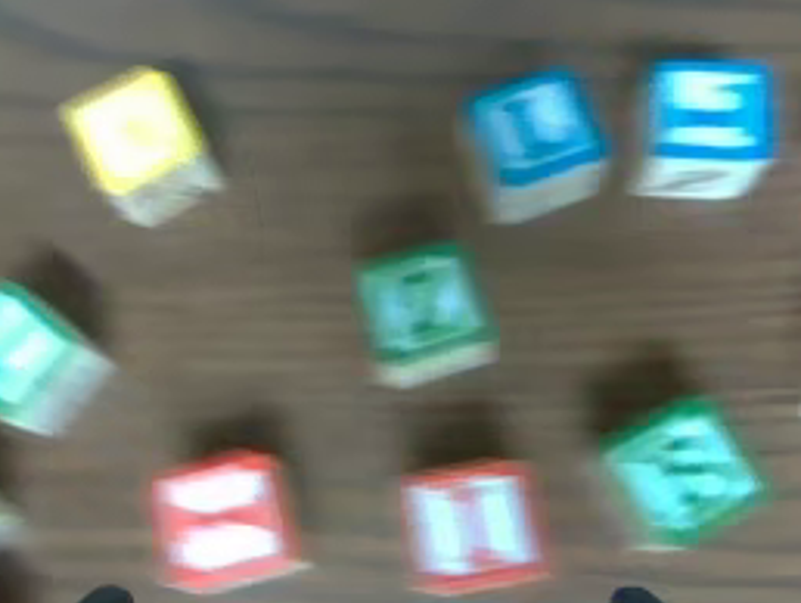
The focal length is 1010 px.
To reach the red-bordered cube at (221, 517), which vertical direction in the picture must the block at (135, 128) travel? Answer: Down
Is a gripper opening of 20 mm too small to fit around the block at (135, 128)? Write 1 for yes and 0 for no. Answer: 1
Without touching the camera, which way should the red-bordered cube at (221, 517) be moved sideways so that it's centred horizontally in the frame? Answer: Right
